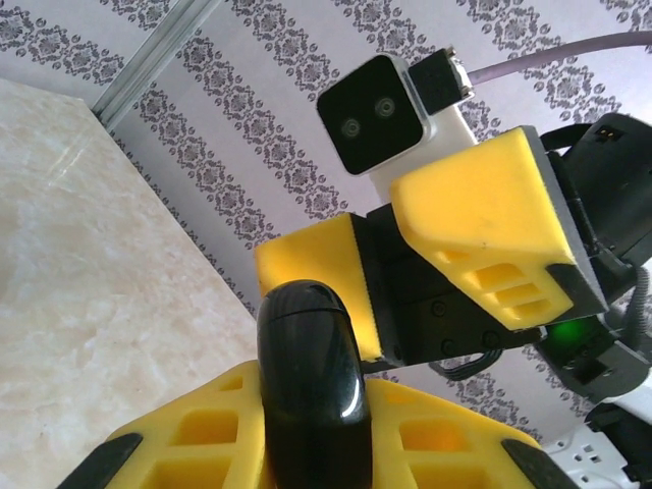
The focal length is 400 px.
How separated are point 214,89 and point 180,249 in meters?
0.310

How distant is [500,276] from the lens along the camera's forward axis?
0.097 metres

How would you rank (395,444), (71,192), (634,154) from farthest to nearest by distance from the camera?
1. (71,192)
2. (634,154)
3. (395,444)

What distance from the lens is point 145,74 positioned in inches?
29.68

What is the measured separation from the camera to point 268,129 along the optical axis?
2.371 ft

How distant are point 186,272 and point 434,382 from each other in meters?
0.459

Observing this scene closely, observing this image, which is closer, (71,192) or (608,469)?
(608,469)

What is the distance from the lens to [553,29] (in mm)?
591

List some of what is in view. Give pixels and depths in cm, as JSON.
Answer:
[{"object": "black charging case", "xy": [306, 377], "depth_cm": 7.0}]

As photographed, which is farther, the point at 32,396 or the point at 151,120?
the point at 151,120

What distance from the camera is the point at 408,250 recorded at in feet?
0.551

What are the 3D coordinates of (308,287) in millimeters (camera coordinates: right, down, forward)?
(-2, 8, 85)

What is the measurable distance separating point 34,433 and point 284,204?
50.2cm

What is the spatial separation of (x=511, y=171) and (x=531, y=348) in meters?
0.664

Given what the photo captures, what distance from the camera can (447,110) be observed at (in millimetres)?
171

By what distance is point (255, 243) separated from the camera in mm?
755

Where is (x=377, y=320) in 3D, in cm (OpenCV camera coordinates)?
(2.2, 2.7, 15.1)

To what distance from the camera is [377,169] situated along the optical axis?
7.30 inches
